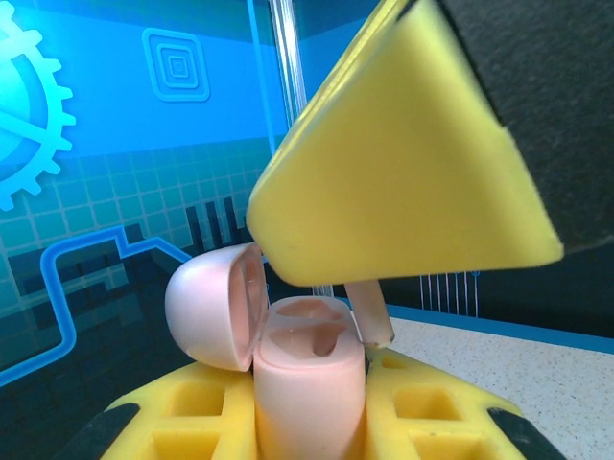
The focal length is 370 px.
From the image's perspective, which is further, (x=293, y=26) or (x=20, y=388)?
(x=293, y=26)

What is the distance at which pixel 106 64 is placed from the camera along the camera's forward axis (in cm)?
54.7

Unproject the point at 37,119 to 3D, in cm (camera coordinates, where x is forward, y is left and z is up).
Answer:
(48.2, 35.1, 14.4)

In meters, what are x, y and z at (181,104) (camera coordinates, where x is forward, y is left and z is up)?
(0.646, 0.217, 0.216)

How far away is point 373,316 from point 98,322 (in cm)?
57.5

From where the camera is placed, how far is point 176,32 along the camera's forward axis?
63.3cm

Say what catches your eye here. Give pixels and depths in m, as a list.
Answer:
- pale pink earbud [372,316]: 0.078 m
- pink case [307,378]: 0.058 m

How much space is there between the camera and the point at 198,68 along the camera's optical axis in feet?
2.199

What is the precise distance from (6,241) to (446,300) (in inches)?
29.19

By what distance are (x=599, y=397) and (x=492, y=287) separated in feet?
0.828

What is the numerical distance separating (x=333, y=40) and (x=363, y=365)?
0.812 meters

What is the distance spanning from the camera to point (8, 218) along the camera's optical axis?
45.8 centimetres

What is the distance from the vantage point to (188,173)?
0.658 m

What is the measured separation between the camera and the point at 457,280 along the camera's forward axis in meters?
0.743

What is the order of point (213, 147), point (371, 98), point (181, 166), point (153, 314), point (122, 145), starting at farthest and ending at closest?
point (213, 147) → point (181, 166) → point (153, 314) → point (122, 145) → point (371, 98)

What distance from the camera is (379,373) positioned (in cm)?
7.1

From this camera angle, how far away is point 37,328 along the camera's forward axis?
0.482m

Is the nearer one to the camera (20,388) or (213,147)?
(20,388)
